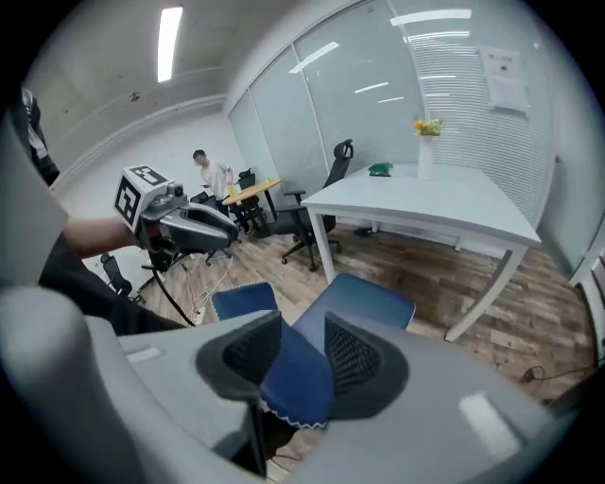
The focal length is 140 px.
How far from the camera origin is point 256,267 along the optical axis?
1616 mm

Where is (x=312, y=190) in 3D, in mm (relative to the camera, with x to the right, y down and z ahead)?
(102, -754, 2020)

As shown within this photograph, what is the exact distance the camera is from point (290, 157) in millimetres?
1901

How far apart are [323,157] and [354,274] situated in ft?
4.549

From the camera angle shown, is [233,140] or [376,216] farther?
[233,140]

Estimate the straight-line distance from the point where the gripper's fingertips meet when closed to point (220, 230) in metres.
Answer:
0.153

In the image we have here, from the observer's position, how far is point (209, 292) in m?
1.418

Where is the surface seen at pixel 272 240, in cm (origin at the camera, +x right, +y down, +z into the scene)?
(-49.0, -1.4, 208.1)

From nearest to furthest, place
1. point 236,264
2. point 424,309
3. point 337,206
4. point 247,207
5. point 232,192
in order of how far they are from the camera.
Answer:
point 337,206 < point 424,309 < point 236,264 < point 232,192 < point 247,207

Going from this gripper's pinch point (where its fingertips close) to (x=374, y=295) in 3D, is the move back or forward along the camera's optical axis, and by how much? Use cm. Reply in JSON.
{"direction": "forward", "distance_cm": 44.8}

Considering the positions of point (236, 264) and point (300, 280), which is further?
point (236, 264)

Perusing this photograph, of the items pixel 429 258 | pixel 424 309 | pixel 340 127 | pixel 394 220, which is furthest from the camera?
pixel 340 127

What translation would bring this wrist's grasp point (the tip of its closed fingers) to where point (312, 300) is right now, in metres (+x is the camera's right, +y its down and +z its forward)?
(0.063, 0.423, 0.993)

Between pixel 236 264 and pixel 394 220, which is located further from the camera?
pixel 236 264

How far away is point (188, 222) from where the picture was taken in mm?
160

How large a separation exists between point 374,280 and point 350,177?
850 millimetres

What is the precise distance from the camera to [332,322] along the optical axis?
0.087 metres

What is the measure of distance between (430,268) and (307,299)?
109.2 cm

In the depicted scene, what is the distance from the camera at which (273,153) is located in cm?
208.0

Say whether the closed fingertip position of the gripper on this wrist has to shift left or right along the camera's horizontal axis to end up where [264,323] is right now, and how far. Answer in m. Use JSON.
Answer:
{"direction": "left", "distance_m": 0.018}

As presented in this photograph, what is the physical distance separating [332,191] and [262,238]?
1.680m

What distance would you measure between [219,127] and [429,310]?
421.5 cm

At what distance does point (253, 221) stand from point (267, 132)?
151.5cm

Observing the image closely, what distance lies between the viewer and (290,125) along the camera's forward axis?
156.3 centimetres

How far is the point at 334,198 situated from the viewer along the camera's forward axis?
2.230 feet

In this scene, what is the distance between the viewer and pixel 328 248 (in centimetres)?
94.3

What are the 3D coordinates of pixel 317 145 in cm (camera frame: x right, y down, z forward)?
(14.1, -117.2, 152.4)
